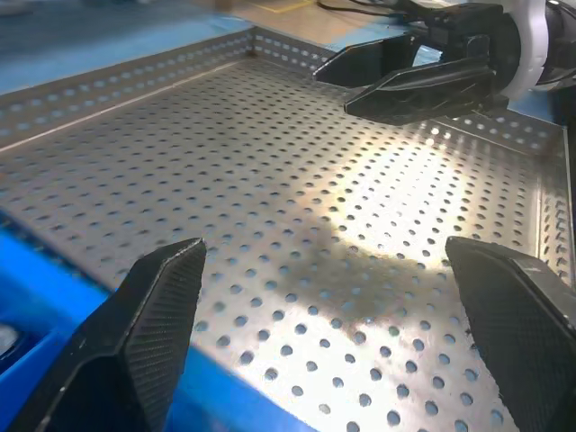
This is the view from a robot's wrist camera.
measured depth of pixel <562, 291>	0.07 m
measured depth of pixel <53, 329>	0.15 m
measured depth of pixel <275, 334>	0.19 m
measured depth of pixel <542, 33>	0.19 m
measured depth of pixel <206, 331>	0.19 m
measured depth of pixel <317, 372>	0.18 m
